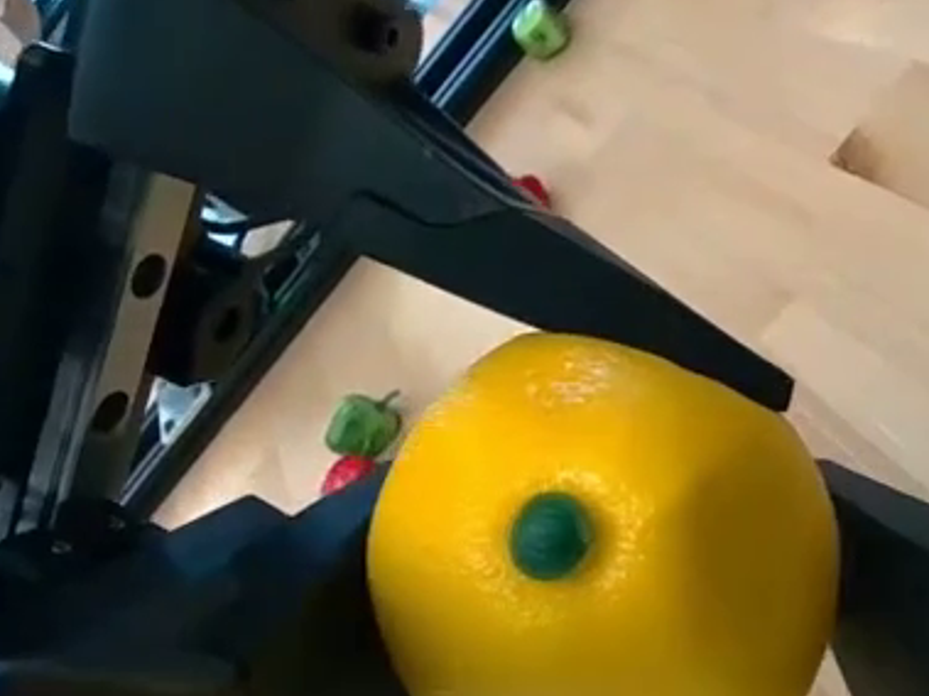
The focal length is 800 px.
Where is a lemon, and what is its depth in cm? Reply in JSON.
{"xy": [596, 559], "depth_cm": 6.7}
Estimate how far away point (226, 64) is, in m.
0.08
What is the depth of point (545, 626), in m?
0.07
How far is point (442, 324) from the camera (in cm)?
39.6
